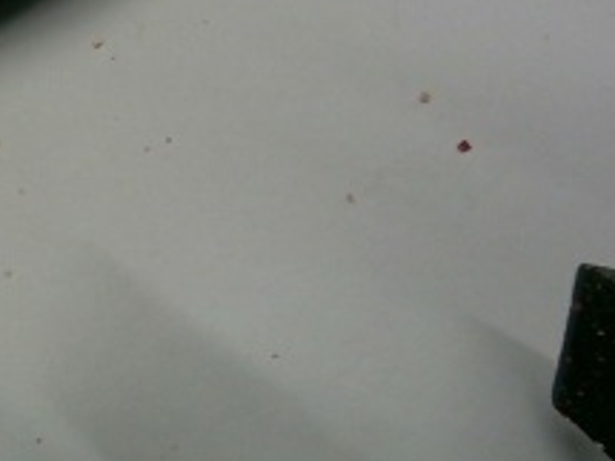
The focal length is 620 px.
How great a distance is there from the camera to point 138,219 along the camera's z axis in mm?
130

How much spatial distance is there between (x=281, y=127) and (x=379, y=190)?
2.7 cm

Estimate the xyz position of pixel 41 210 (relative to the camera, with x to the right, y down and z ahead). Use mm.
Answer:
(-60, -5, 132)

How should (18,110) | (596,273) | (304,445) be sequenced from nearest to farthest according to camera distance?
(596,273) → (304,445) → (18,110)

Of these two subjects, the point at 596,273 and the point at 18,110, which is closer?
the point at 596,273

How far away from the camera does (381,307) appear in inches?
4.68

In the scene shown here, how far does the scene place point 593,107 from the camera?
0.464 ft

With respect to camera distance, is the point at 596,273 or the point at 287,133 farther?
the point at 287,133

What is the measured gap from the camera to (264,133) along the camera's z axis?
142 millimetres

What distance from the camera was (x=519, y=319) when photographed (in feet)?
0.39

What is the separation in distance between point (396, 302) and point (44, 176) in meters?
0.08

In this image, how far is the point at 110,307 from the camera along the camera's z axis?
0.12 metres

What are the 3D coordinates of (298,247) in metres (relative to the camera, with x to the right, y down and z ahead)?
(-0.002, 0.003, 0.126)

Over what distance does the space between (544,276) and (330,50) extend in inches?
2.81

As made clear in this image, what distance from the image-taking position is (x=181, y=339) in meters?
0.12

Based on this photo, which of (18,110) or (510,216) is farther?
(18,110)

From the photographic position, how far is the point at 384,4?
16.1cm

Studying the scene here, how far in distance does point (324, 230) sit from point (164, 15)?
3.17 inches

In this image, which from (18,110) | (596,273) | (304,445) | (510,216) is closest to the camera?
(596,273)

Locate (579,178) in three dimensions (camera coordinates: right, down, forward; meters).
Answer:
(0.052, -0.010, 0.132)

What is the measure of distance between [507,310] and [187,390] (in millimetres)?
59

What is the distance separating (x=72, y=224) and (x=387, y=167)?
6.9cm

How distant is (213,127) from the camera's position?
0.468 feet
